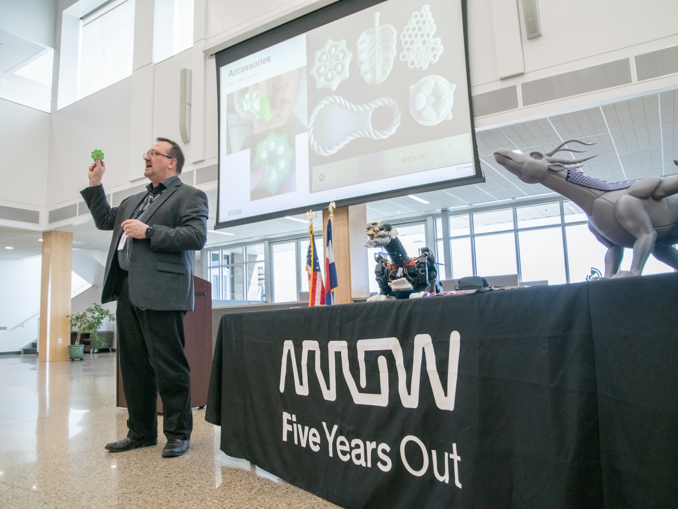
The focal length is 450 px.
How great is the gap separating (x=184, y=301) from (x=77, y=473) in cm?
75

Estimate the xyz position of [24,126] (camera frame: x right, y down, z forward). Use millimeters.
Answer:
(-6510, -2652, 9392)

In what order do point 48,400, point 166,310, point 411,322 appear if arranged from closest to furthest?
point 411,322 < point 166,310 < point 48,400

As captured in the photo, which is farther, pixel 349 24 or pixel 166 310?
pixel 349 24

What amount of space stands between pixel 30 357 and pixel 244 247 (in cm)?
671

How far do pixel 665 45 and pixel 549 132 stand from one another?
2.39m

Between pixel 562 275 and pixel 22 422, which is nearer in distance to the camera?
pixel 22 422

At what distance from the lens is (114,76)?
8778mm

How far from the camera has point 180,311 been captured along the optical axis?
201 centimetres

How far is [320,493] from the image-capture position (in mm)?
1371

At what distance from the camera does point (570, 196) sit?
1397 millimetres

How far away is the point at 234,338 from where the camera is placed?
180 cm

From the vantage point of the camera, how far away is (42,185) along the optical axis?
9631 millimetres

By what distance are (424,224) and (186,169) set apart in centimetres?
685

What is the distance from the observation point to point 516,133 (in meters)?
6.21

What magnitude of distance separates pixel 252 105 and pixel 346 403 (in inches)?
171

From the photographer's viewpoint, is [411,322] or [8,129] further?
[8,129]

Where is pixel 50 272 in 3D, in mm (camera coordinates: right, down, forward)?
(-6264, 402, 9849)

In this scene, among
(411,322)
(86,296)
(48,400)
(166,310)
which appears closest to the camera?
(411,322)

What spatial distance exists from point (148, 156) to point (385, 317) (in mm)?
1560

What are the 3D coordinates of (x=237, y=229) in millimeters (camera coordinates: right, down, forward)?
(-2876, -707, 12722)

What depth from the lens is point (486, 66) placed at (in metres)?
4.46

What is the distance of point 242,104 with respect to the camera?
5113mm
